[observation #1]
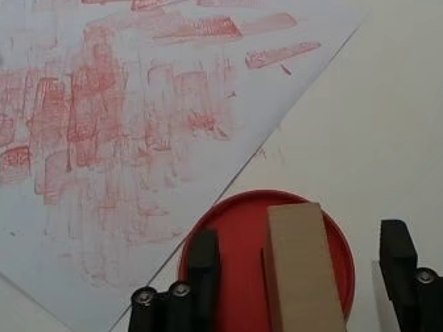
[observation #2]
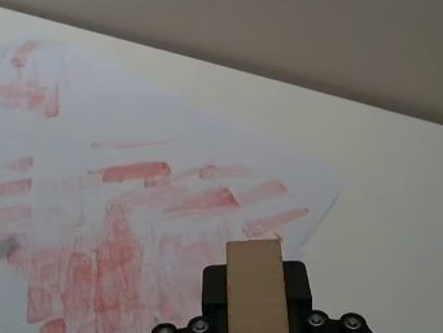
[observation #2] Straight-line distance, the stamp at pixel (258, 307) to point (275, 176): 18.4 cm.
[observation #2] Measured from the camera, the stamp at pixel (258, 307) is 14.7 cm away.
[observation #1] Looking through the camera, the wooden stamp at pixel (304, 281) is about 15.7 cm away.
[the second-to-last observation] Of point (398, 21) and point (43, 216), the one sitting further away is point (398, 21).
